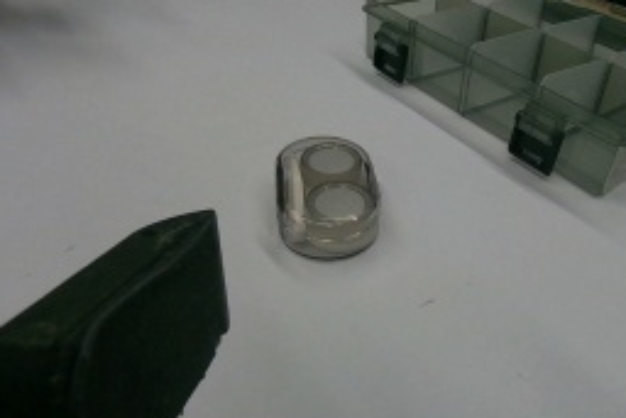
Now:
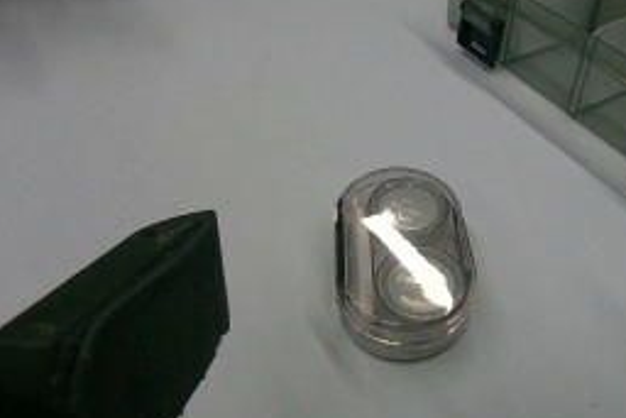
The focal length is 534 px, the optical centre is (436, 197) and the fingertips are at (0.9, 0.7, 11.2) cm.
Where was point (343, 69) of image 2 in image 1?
[280, 83]
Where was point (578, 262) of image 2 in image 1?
[461, 203]
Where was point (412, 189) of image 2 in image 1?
[334, 149]
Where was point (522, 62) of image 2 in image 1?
[425, 80]
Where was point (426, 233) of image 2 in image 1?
[345, 174]
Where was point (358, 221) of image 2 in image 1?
[293, 166]
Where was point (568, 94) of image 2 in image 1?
[457, 98]
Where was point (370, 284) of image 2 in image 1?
[303, 202]
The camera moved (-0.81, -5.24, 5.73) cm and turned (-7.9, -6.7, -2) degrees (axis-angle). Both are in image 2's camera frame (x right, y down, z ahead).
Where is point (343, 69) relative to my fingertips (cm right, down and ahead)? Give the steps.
Match in image 1: (280, 83)
Lens distortion: small
With the camera's turn undone = (280, 83) rotated by (7.9, 6.7, 2) degrees = (346, 3)
Parallax in y = 3 − 69 = -66 px
Pixels from centre = 3 − 197 = -194 px
Depth = (focal length × move down − pixels from centre × move ahead) / parallax = (534 × (-5.24) − (-194) × 5.73) / (-66) = (-2798.16 − (-1111.62)) / (-66) = -1686.54 / (-66) = 25.6 cm
Right of the camera = (x − centre x) × depth / focal length = (343 − 436) × 25.6 / 534 = -4.5 cm
Down from the camera = (y − centre y) × depth / focal length = (69 − 197) × 25.6 / 534 = -6.1 cm
Offset = (right, down, depth) − fingertips = (-4.5, -6.1, 25.6) − (0.9, 0.7, 11.2) = (-5.4, -6.8, 14.4) cm
Is that point where the fingertips would close? no
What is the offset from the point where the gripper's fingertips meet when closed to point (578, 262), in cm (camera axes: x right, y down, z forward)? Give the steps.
Match in image 1: (461, 203)
Lens distortion: small
With the camera's turn undone = (461, 203) rotated by (7.9, 6.7, 2) degrees = (526, 131)
Parallax in y = 131 − 262 = -131 px
Pixels from centre = 131 − 197 = -66 px
Depth = (focal length × move down − pixels from centre × move ahead) / parallax = (534 × (-5.24) − (-66) × 5.73) / (-131) = (-2798.16 − (-378.18)) / (-131) = -2419.98 / (-131) = 18.5 cm
Right of the camera = (x − centre x) × depth / focal length = (578 − 436) × 18.5 / 534 = 4.9 cm
Down from the camera = (y − centre y) × depth / focal length = (262 − 197) × 18.5 / 534 = 2.3 cm
Offset = (right, down, depth) − fingertips = (4.9, 2.3, 18.5) − (0.9, 0.7, 11.2) = (4.0, 1.6, 7.3) cm
Is that point where the fingertips would close? no
